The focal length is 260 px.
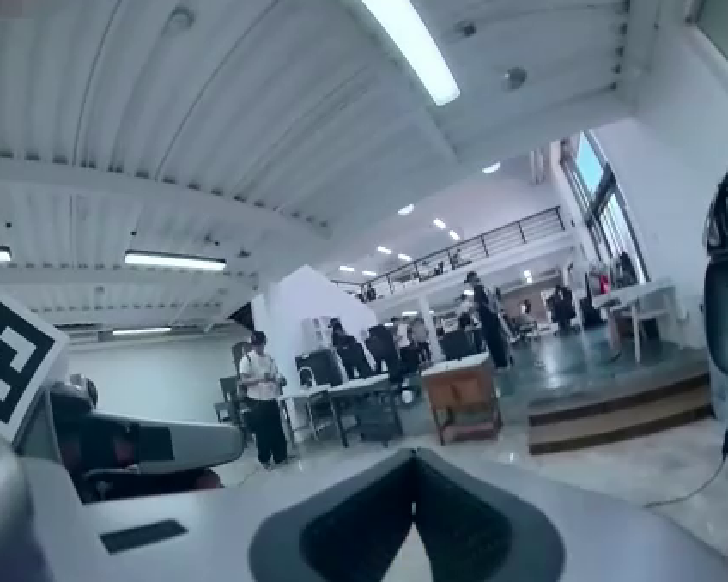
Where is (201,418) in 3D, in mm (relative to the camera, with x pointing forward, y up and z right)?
(4589, -2419, -3366)

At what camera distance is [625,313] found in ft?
6.934

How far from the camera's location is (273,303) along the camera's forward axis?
4180mm

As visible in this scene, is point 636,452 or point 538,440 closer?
point 636,452

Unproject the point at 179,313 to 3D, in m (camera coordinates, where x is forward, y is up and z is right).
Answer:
(4.339, -0.320, -3.339)

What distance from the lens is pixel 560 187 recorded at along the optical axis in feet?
12.555

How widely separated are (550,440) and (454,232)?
152.73 inches

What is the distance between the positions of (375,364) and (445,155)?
9.280 ft

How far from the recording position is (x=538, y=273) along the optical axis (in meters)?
4.404

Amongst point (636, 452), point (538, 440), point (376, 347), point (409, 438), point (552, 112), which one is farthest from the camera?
point (376, 347)

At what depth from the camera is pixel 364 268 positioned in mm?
5137

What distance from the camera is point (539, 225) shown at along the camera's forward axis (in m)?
4.000

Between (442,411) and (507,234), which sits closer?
(442,411)

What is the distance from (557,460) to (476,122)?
2.833 meters

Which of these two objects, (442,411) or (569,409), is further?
(442,411)

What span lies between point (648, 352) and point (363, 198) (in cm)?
361.2

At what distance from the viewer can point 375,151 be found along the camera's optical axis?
7.544ft

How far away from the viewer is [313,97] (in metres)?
1.666

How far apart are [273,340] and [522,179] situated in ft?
16.613

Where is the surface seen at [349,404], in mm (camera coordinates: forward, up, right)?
(3263, -1492, -228)

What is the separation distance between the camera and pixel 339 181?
2628 millimetres

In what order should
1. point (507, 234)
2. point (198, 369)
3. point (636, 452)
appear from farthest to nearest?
point (198, 369)
point (507, 234)
point (636, 452)

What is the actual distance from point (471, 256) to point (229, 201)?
3.880m
